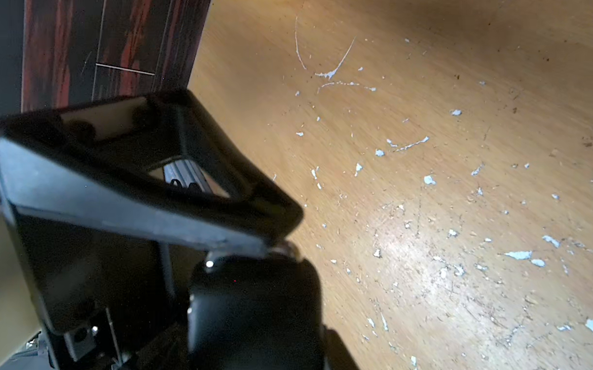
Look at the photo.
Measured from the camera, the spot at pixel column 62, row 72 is 0.519 m away.
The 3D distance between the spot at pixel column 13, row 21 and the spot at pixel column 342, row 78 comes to 0.517 m.
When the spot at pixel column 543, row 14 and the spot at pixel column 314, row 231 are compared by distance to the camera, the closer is the spot at pixel column 543, row 14.
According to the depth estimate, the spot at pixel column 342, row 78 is 0.342 m from the camera.
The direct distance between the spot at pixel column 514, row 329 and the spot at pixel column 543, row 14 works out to 0.193 m.
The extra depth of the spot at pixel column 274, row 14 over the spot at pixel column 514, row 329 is 0.167 m.
